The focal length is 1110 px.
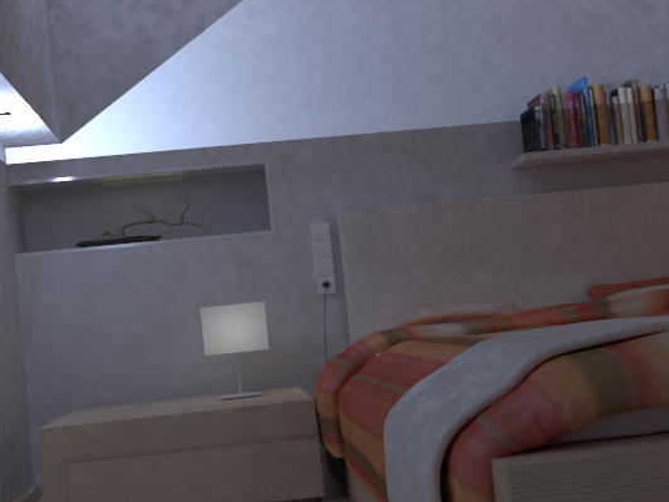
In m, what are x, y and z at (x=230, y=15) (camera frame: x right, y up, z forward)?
(-0.42, 0.95, 4.49)

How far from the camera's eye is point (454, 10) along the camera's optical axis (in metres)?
4.58

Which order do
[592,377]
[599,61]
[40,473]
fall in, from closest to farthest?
[592,377] → [40,473] → [599,61]

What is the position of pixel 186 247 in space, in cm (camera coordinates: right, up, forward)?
(-59, 1, 441)

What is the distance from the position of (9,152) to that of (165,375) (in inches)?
42.2

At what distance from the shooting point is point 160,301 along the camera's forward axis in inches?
172

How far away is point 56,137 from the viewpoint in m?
4.26

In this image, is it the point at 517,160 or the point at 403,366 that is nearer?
the point at 403,366

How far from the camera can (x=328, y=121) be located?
4.50m

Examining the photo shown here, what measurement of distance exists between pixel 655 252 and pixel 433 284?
0.92 metres

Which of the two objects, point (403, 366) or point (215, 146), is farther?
point (215, 146)

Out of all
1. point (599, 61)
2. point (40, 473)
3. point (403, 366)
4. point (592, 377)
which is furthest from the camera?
point (599, 61)

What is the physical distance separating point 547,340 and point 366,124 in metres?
2.83

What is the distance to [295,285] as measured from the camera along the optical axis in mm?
4436

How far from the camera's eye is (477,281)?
4407 mm

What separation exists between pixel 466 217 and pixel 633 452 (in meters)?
3.02

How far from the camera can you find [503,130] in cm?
457

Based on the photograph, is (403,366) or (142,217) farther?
(142,217)

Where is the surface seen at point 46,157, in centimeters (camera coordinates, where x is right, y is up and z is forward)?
(-114, 37, 438)

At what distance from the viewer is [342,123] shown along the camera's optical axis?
4.51 meters

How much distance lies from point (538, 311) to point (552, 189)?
1129mm

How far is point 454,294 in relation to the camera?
4.39 m

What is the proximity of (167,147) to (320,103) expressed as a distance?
640 millimetres
